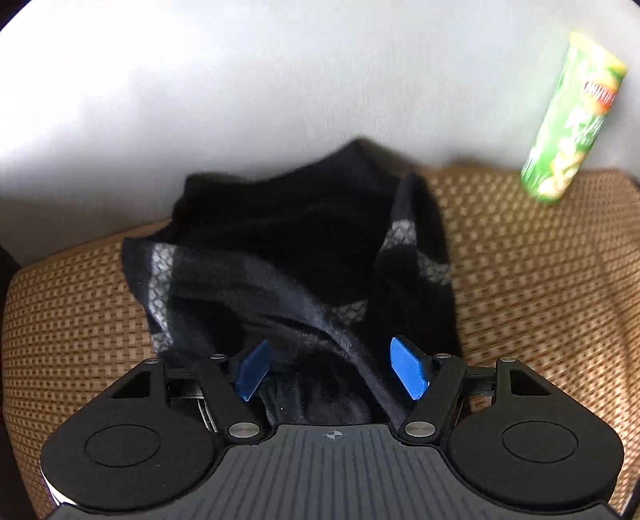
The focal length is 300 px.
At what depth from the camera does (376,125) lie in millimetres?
251

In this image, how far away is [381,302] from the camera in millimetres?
246

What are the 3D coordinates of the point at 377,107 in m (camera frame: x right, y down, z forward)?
(0.044, -0.143, 0.233)

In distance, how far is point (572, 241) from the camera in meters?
0.272

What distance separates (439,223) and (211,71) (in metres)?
0.227

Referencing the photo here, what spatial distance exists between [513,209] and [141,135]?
382 millimetres

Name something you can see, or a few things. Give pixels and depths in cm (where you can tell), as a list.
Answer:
- tan-and-brown woven seat mat (540, 280): 25.7 cm
- white backrest (240, 88): 18.9 cm
- green snack can (572, 120)

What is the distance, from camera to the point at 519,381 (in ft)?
0.248

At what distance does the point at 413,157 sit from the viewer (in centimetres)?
29.4

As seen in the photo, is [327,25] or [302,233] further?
[302,233]

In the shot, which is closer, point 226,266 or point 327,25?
point 327,25

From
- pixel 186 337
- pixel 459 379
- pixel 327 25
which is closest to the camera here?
pixel 459 379

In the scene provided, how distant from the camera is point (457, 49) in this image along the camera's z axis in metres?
0.183

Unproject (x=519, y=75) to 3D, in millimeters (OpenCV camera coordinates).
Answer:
(193, -195, 202)

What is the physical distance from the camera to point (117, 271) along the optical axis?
0.260 metres

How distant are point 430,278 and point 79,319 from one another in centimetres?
36.3

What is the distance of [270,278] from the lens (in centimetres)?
23.2

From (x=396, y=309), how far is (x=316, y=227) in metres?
0.103
